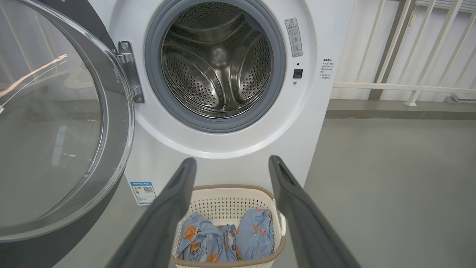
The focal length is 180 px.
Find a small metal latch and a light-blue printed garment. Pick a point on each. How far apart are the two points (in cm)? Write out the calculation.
Small metal latch: pixel (126, 60), depth ≈ 37.2 cm
Light-blue printed garment: pixel (203, 246), depth ≈ 45.5 cm
Gap in the image plane ≈ 46.2 cm
Depth gap = 45.5 − 37.2 = 8.3 cm
Total distance = √(gap in the image plane² + depth gap²) = √(46.2² + 8.3²) = 46.9 cm
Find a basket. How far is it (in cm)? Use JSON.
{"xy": [222, 202], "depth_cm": 55.9}
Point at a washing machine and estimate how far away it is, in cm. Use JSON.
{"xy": [199, 75], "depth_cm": 72.0}
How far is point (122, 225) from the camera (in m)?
0.554
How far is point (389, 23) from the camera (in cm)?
117.7
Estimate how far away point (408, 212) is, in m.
0.613
